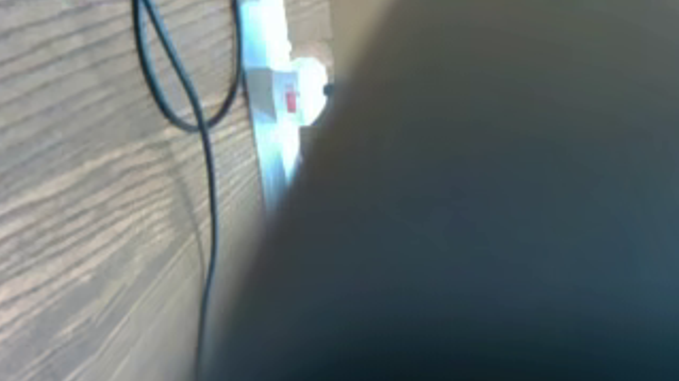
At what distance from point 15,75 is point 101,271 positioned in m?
0.107

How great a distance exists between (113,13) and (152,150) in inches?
3.13

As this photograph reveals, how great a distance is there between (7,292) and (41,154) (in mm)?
64

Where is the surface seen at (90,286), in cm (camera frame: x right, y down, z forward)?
(-12.2, 4.9, 37.4)

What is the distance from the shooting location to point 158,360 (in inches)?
17.40

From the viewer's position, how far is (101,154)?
1.274ft

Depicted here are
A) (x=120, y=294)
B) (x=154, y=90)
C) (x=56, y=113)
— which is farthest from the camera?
(x=154, y=90)

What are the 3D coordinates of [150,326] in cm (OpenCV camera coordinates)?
(-10.9, 8.2, 43.2)

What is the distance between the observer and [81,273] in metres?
0.366

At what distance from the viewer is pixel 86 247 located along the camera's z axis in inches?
14.62

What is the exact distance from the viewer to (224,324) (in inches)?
21.63

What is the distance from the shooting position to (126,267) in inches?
16.14

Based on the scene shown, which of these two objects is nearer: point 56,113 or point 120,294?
point 56,113

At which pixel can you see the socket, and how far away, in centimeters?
(275, 73), 59.3 centimeters

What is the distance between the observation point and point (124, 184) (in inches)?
16.18

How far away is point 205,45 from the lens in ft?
1.732

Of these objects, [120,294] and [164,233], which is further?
[164,233]

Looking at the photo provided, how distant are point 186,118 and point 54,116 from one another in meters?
0.143
